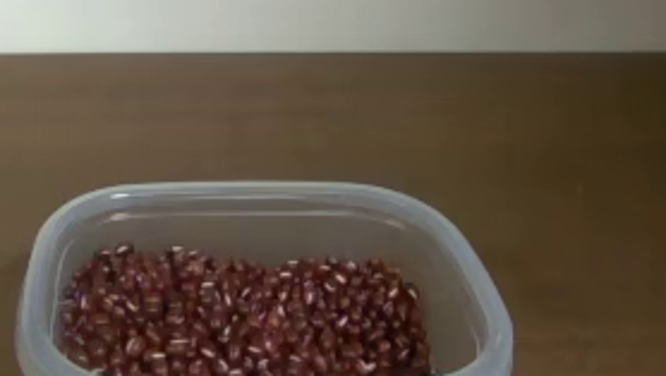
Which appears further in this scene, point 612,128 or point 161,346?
point 612,128

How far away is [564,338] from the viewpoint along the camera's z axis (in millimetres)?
386

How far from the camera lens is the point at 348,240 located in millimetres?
330

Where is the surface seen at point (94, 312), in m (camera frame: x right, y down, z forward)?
(-0.085, 0.045, 0.269)

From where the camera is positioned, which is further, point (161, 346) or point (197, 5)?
point (197, 5)

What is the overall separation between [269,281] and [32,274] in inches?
3.79

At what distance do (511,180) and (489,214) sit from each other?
1.85 inches

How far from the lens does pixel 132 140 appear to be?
49.1 cm

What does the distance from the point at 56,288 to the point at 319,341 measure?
9.9cm

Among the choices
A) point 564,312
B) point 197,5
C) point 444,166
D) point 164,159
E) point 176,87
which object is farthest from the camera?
point 197,5

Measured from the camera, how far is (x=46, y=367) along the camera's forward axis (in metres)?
0.223

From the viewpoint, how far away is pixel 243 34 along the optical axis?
2.041 ft

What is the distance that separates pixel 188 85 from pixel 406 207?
0.293m

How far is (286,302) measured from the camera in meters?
0.308

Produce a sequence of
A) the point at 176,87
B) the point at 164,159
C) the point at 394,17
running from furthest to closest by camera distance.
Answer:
1. the point at 394,17
2. the point at 176,87
3. the point at 164,159

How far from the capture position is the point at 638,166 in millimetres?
540

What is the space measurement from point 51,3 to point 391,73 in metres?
0.271

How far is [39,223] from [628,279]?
0.305 m

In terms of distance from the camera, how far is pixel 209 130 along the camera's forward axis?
515 millimetres

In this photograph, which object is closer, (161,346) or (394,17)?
(161,346)

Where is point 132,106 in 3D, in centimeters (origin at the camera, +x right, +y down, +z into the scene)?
(-14.0, -5.7, 53.0)

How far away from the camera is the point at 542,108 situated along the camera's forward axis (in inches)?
23.42

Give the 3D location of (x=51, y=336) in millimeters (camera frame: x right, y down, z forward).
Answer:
(-93, 50, 248)
